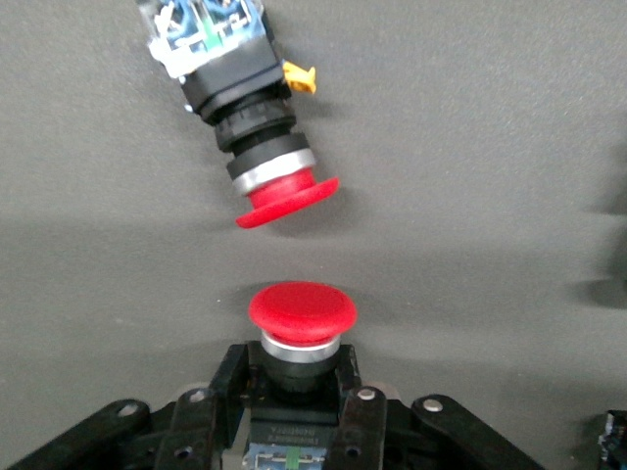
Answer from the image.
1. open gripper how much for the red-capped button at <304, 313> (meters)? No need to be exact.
0.04 m.
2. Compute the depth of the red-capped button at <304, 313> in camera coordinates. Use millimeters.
133 mm.
